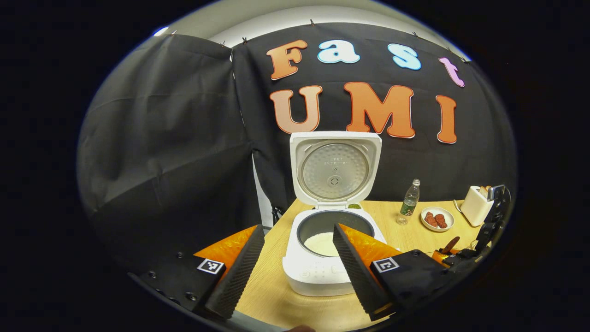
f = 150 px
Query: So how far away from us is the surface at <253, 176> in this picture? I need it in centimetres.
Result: 108.6 centimetres
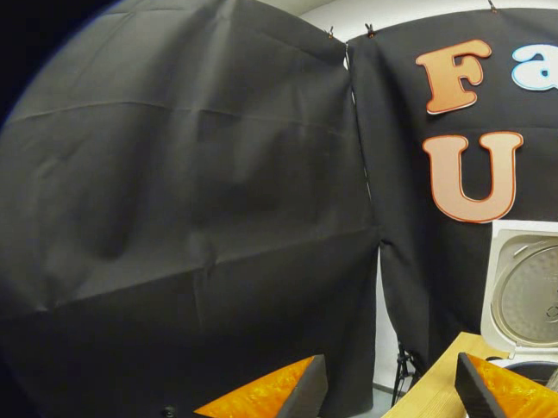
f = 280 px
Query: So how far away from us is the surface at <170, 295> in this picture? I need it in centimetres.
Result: 56.0 centimetres
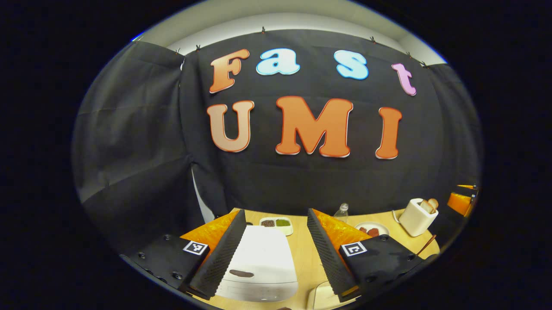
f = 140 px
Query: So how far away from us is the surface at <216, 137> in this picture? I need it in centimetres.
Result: 82.8 centimetres
